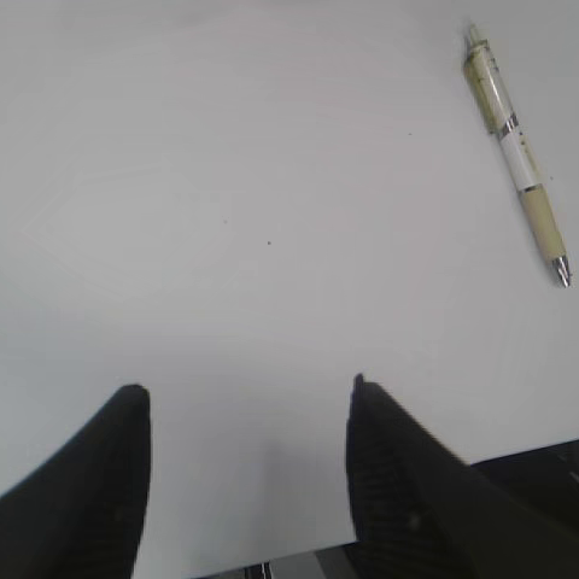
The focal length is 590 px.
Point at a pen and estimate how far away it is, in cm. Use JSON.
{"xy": [481, 69], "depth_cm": 31.9}
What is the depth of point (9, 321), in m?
0.303
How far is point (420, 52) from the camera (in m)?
0.327
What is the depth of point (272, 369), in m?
0.307
